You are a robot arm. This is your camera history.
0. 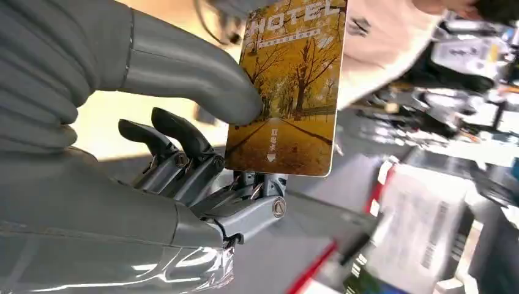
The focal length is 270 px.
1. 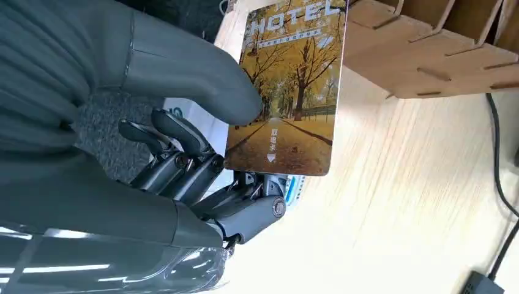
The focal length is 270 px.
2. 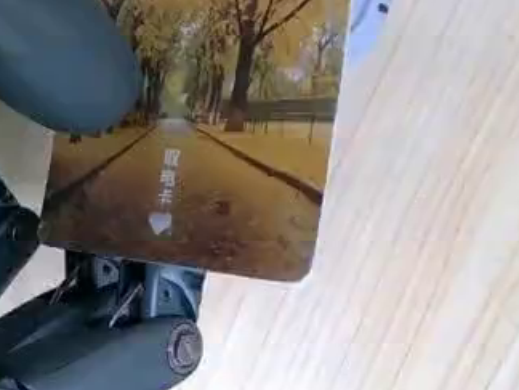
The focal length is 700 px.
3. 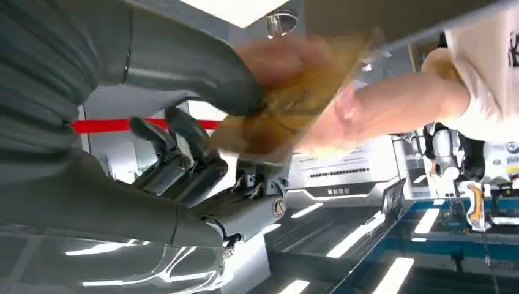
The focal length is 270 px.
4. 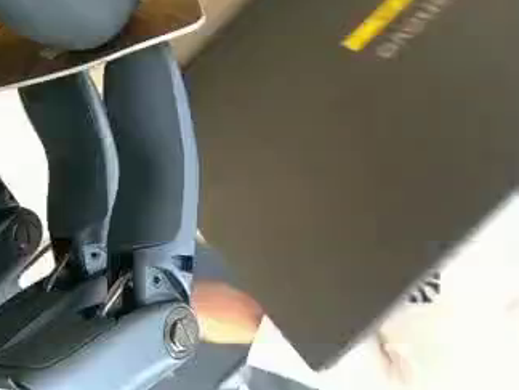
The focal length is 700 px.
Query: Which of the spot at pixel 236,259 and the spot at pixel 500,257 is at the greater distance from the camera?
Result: The spot at pixel 500,257
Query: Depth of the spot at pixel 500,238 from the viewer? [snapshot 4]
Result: Around 87.7 cm
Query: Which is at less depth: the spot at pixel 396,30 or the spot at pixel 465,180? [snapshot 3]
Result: The spot at pixel 396,30
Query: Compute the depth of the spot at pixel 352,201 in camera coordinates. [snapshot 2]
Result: Around 20.2 cm
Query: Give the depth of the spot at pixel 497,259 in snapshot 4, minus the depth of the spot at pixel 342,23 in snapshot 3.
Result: 71.5 cm
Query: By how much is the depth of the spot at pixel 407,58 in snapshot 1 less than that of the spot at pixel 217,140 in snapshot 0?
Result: 36.2 cm
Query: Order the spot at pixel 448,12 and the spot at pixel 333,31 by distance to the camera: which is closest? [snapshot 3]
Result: The spot at pixel 448,12
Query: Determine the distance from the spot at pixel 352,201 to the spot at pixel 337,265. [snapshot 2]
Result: Around 1.9 cm
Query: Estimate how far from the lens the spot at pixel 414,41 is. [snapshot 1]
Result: Around 18.5 cm
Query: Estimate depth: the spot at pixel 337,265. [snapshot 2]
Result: Around 20.6 cm
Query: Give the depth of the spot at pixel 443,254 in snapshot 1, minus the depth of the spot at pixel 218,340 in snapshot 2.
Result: 12.5 cm
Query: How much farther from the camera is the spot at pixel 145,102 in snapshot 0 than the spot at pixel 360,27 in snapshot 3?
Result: 27.5 cm
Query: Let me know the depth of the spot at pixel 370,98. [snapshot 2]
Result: Around 19.6 cm
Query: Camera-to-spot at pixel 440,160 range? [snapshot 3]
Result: Around 164.5 cm
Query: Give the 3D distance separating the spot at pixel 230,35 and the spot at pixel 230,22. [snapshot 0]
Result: Around 2.6 cm
